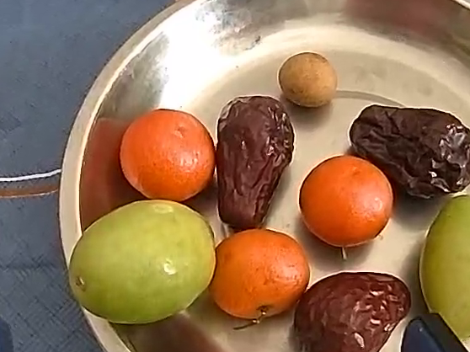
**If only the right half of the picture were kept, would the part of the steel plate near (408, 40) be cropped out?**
no

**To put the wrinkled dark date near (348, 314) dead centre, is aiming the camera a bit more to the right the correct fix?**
yes

